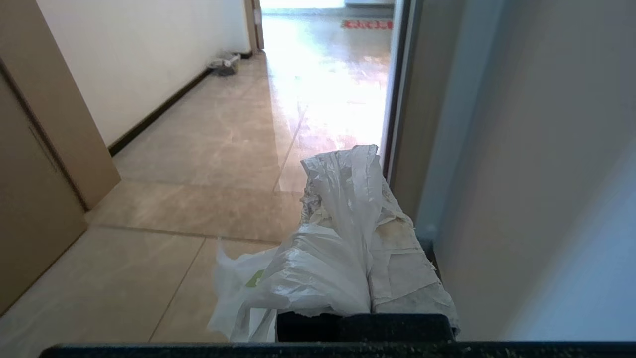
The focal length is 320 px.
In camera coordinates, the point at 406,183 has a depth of 81.0 centimeters.
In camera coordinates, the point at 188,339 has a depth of 77.2 centimeters.
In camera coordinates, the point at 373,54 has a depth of 262.6 centimeters.
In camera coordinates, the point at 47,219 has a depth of 92.5 centimeters.
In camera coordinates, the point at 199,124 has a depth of 167.0 centimeters.
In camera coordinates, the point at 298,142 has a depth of 150.8 centimeters.
